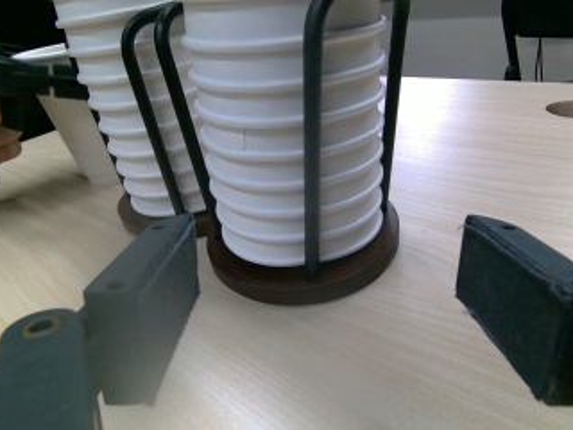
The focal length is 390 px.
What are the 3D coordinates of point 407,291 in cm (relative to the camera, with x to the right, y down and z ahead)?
(5.7, 3.6, 18.3)

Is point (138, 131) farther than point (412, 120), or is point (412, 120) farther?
point (412, 120)

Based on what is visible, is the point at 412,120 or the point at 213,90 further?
the point at 412,120

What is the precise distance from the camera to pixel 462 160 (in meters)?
0.286

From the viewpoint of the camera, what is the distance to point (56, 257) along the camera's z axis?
25.2 cm

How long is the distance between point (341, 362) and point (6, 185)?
1.220 feet

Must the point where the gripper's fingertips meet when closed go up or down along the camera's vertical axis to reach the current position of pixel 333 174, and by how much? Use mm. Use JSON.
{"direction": "up", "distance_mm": 23}

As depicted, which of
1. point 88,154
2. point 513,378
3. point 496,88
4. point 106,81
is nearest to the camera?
point 513,378

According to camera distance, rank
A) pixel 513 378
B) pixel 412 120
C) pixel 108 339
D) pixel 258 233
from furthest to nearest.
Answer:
pixel 412 120 > pixel 258 233 > pixel 513 378 > pixel 108 339

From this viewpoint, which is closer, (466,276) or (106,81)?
(466,276)

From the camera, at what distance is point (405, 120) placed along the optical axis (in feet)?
1.213

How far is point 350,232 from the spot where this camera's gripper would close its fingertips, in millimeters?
70

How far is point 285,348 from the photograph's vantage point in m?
0.165

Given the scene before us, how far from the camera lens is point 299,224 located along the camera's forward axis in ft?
0.565

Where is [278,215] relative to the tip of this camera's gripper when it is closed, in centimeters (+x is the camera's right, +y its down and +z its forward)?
(-1.5, -0.6, 5.7)

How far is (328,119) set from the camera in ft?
0.489

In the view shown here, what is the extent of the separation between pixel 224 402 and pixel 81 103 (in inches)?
9.96

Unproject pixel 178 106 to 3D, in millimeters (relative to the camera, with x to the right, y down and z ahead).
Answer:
(-51, -51, 184)

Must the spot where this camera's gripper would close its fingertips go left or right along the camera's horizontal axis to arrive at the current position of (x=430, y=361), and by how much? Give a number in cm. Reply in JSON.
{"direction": "right", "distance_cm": 4.5}

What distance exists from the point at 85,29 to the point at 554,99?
400mm

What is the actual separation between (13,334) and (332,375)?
0.381 ft

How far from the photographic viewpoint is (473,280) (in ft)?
0.305

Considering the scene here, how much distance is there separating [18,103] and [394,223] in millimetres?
269

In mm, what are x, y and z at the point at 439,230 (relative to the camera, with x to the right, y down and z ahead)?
(87, 9, 219)

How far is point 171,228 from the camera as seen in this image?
9.3cm

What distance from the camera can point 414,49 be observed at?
1.531 meters

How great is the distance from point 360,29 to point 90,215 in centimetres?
24.1
